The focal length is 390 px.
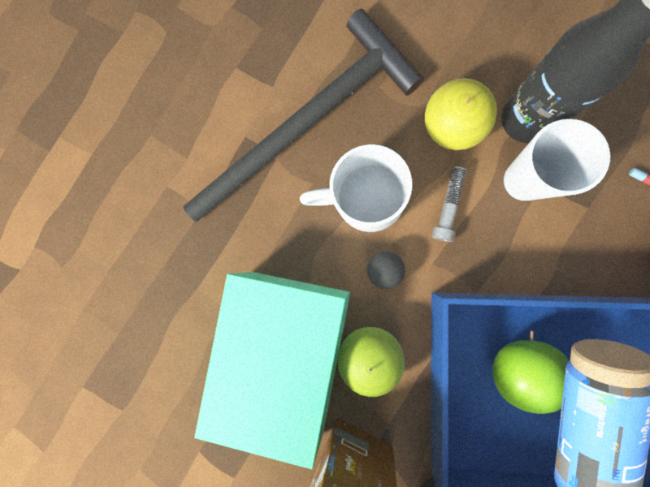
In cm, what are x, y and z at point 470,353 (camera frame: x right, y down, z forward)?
(16.5, 12.4, 44.4)

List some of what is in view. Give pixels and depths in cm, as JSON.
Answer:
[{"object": "bolt", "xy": [450, 206], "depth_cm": 43.7}, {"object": "cup", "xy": [559, 161], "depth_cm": 41.2}, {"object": "box", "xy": [272, 367], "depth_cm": 39.2}, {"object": "mug", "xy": [366, 187], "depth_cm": 46.6}]

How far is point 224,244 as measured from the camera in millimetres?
488

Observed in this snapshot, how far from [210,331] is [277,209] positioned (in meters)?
0.171

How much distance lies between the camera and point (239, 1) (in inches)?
19.71

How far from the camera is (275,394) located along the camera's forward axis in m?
0.391

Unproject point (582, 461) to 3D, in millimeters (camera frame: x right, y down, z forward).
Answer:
(216, 183, 330)

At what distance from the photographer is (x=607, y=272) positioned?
0.433 m

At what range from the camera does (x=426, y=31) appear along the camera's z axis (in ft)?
1.541

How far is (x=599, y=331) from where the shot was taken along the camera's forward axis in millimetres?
429

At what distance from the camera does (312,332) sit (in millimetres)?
389

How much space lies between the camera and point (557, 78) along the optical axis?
0.323 metres

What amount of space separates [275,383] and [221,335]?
0.073 meters

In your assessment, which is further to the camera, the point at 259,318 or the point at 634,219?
the point at 634,219

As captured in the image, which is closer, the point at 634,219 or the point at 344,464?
the point at 344,464

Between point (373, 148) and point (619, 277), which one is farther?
point (619, 277)

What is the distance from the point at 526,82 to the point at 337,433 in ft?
1.334

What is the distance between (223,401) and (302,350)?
0.097 m
